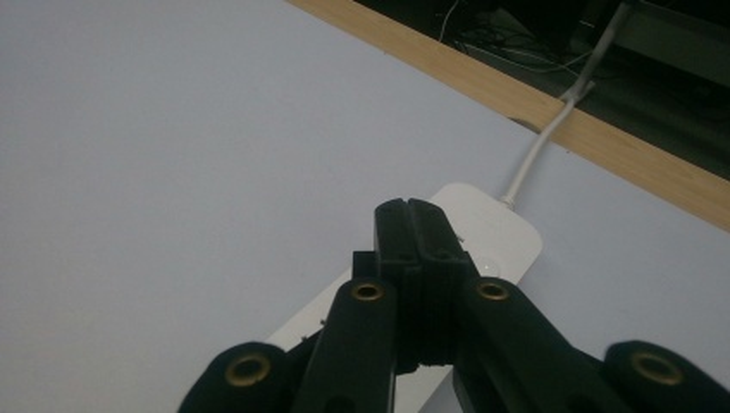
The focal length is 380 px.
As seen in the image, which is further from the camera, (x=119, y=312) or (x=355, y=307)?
(x=119, y=312)

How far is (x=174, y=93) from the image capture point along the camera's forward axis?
1.026 feet

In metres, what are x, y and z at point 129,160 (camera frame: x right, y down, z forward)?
(-0.165, -0.032, 0.262)

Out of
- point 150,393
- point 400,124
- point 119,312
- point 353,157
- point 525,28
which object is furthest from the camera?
point 525,28

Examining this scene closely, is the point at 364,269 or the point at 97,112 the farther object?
the point at 97,112

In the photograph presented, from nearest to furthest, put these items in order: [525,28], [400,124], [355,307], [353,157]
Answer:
1. [355,307]
2. [353,157]
3. [400,124]
4. [525,28]

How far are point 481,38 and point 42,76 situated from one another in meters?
1.748

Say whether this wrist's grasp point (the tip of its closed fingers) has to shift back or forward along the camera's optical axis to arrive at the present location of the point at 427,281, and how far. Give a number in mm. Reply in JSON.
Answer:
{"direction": "back", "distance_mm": 37}

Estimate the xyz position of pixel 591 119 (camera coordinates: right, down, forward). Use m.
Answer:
(0.216, -0.083, 0.355)

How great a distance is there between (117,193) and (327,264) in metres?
0.148

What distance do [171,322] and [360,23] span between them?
1.213ft

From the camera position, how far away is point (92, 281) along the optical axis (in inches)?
8.08

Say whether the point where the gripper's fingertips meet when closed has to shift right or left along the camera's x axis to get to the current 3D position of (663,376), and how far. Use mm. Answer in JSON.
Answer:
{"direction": "right", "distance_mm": 34}

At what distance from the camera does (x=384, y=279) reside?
2.99 inches

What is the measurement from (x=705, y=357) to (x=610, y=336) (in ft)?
0.168

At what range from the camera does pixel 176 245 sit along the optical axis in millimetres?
223

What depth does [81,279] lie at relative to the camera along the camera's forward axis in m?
0.205

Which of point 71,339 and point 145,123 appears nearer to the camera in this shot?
point 71,339

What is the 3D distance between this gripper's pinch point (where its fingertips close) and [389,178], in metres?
0.161

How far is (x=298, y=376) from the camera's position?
6.1 cm

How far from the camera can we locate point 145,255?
0.713 ft

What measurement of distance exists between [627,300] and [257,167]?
0.253 m

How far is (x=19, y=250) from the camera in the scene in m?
0.213

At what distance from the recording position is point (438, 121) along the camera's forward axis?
31.5 centimetres

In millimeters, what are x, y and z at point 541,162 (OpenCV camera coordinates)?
(138, -34, 291)

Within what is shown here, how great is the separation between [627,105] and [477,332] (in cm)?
184.6

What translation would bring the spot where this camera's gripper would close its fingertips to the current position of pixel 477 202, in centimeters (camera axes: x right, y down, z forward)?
(5.8, -0.9, 10.9)
